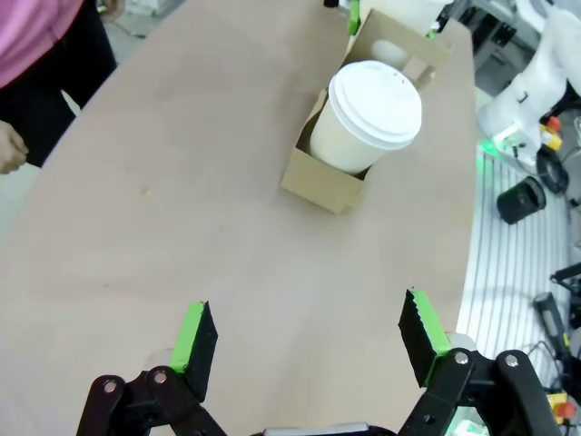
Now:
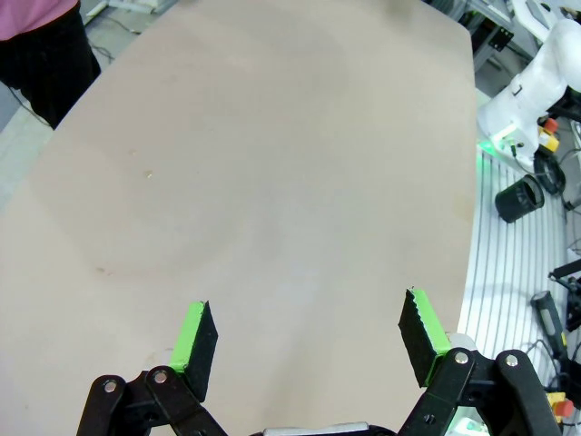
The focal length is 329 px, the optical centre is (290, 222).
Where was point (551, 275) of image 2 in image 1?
[553, 278]
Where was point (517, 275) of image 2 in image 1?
[519, 277]
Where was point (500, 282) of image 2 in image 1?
[501, 285]
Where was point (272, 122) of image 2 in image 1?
[270, 133]
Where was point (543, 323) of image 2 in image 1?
[545, 325]
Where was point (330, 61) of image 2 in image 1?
[328, 68]
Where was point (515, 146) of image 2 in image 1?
[516, 147]
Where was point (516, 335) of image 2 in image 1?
[517, 337]
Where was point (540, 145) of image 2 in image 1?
[543, 145]
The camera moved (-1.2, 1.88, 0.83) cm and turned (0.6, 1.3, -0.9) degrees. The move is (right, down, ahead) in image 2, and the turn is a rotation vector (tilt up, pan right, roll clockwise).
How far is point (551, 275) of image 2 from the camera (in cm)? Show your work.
Same point in image 1: (553, 278)
Lens distortion: too large to triangulate
Depth by eye: about 51.9 cm
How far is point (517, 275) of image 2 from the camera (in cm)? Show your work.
Same point in image 1: (519, 277)
Lens distortion: too large to triangulate
Depth by eye: about 62.2 cm
